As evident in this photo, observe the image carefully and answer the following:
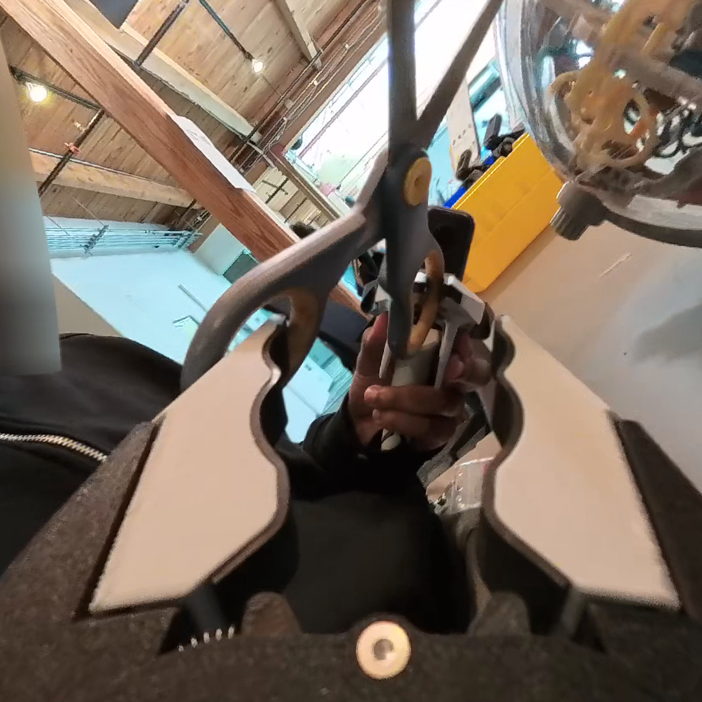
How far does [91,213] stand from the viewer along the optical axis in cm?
520.1

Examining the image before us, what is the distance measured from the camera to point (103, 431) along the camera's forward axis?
29.8 cm

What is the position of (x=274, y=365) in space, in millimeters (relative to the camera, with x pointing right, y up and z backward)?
(-18, -4, -115)

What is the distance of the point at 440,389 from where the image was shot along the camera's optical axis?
312mm

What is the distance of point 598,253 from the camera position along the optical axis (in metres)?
0.359

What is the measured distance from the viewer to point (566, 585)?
59mm

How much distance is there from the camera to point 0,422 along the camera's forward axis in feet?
0.893

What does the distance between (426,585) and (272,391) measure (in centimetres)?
20.4

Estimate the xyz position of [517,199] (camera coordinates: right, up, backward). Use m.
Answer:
(0.218, 0.194, -0.570)

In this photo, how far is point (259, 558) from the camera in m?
0.068

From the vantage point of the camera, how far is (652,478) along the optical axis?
73 millimetres

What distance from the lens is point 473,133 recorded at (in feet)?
8.010

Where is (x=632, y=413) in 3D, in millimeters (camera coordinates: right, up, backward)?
(123, -27, -184)
